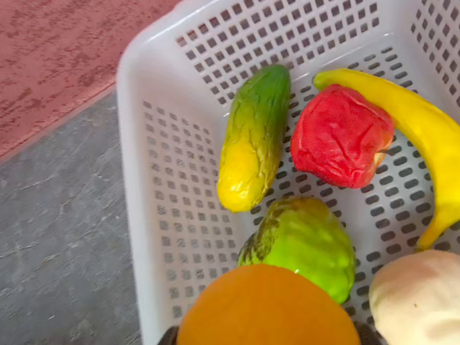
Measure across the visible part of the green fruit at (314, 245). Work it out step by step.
True span ≈ 6.3 cm
Opposite edges: (260, 225), (354, 260)
Span in the image = √((354 - 260)² + (260 - 225)²) = 100 px
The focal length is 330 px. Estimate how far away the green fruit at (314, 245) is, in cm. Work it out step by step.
Depth = focal length × true span / span in the image = 330 × 6.3 / 100 = 20.8 cm
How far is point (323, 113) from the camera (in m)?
0.23
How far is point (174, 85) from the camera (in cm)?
28.9
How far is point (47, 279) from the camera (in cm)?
35.7
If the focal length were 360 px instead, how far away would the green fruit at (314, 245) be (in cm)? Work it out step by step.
Depth = focal length × true span / span in the image = 360 × 6.3 / 100 = 22.7 cm
